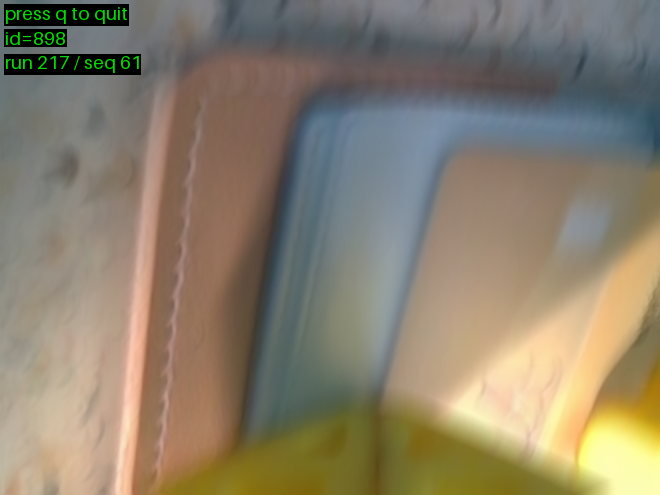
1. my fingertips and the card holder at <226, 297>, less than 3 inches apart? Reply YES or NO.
YES
